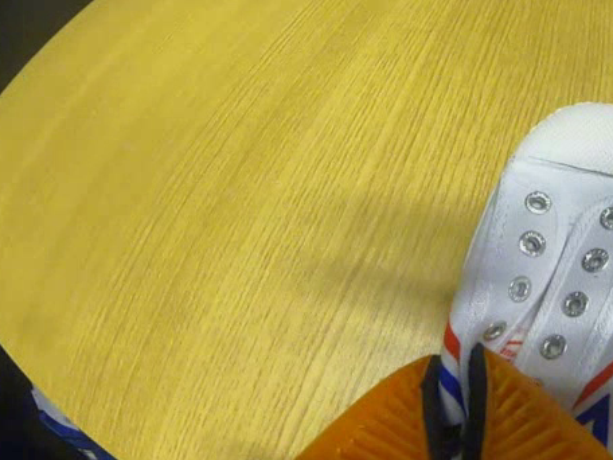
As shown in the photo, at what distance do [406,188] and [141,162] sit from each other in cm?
17.6

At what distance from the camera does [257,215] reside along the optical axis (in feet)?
0.725

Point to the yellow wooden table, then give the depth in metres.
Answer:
(237, 172), 0.237 metres

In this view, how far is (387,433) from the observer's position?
10.2cm

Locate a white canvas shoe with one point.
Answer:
(593, 252)

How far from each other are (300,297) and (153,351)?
91 mm

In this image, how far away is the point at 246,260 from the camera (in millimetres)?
214

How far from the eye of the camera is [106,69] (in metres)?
0.356

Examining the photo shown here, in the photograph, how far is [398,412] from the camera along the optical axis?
0.369 ft

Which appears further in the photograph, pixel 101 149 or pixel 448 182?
pixel 101 149

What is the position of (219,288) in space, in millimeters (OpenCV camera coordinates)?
(-44, 32, 213)

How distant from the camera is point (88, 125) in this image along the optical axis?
32.3cm

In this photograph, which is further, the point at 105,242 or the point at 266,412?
the point at 105,242

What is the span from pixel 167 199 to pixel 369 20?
0.175 metres

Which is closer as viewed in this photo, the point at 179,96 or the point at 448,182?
the point at 448,182

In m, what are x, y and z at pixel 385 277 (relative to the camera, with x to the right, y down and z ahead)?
(0.032, 0.023, 0.184)

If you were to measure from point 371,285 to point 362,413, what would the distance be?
0.079 m

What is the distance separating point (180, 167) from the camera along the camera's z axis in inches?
10.09

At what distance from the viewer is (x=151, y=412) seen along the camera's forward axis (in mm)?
205
